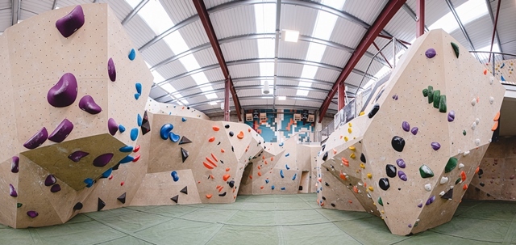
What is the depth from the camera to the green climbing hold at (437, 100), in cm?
280.3
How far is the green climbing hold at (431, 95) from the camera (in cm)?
283.2
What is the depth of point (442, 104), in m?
2.787
